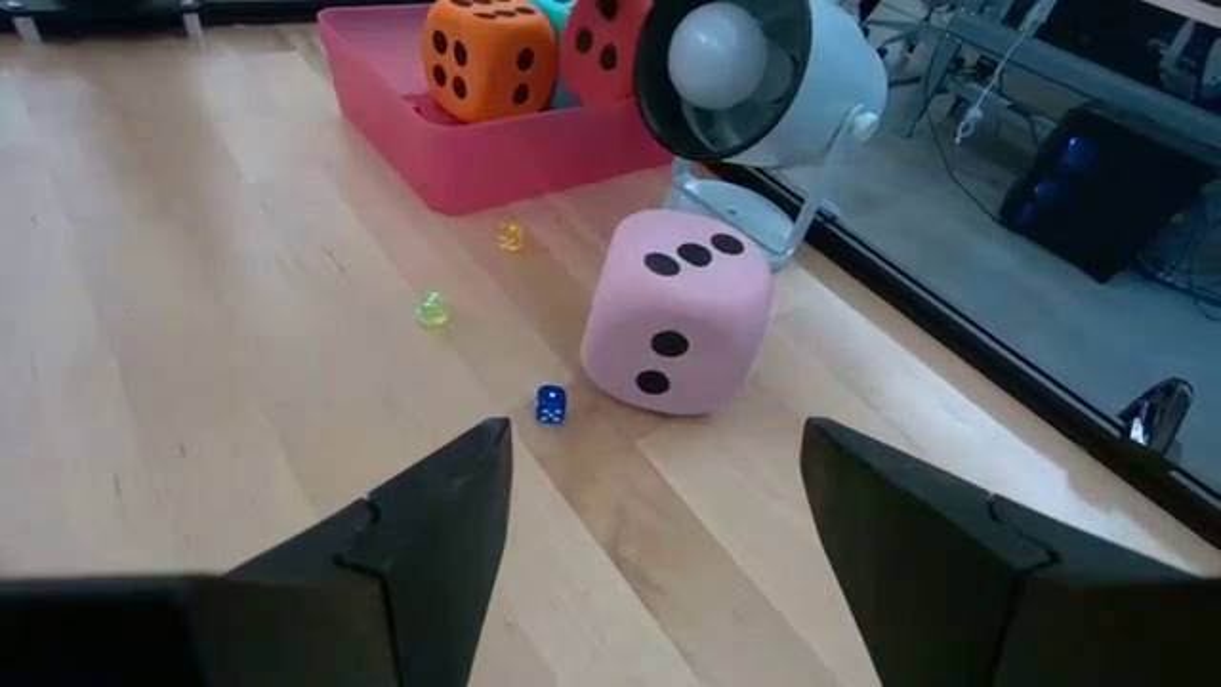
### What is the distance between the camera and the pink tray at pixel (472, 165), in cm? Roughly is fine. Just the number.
39

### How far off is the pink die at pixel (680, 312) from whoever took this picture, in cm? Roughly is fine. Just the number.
28

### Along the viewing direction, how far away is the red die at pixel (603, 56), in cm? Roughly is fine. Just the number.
46

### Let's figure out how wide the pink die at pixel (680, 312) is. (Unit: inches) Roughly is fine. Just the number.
3

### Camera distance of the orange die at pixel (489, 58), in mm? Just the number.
459

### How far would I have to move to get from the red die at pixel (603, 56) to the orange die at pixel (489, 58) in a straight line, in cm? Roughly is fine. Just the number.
8

